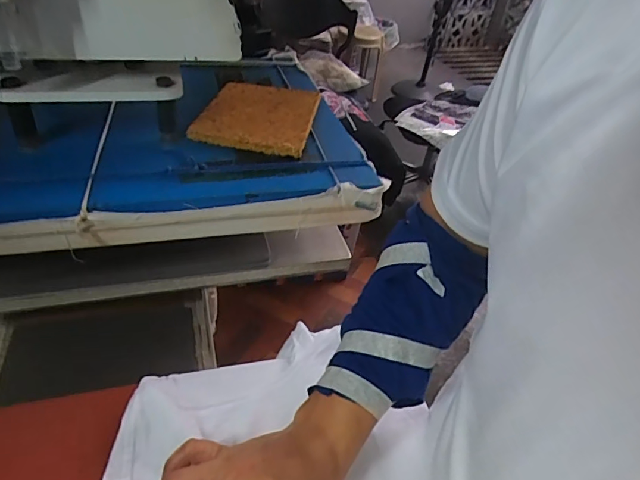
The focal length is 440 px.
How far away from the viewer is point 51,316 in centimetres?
54.9

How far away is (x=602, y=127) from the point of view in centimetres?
18.9

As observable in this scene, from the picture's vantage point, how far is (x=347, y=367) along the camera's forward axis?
0.362m

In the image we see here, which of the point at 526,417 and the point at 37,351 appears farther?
the point at 37,351

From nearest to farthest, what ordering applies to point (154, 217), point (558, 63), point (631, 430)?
1. point (631, 430)
2. point (558, 63)
3. point (154, 217)

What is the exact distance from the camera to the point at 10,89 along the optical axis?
16.81 inches

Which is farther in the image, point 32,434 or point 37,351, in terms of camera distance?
point 37,351

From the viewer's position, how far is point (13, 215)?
0.396m

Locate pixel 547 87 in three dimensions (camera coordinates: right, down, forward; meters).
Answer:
(0.106, -0.071, 0.214)

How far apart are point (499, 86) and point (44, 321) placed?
56.7 cm

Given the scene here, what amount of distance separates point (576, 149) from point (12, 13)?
442 millimetres

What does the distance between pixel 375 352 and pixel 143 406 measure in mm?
201

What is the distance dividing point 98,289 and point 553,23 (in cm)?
50.6

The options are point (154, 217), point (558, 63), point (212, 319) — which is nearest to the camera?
point (558, 63)

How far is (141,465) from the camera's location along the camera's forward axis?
0.352m

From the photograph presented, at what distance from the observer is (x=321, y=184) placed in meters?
0.485

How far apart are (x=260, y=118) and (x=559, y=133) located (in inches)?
16.71

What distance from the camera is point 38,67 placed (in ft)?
1.430

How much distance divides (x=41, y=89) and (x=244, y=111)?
23.4cm

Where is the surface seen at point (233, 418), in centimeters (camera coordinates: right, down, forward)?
(-7.7, 15.9, 39.2)

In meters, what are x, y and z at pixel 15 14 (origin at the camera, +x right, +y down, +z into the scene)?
(-0.265, -0.196, 0.373)

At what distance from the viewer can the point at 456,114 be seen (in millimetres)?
2119

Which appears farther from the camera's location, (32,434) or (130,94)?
(130,94)
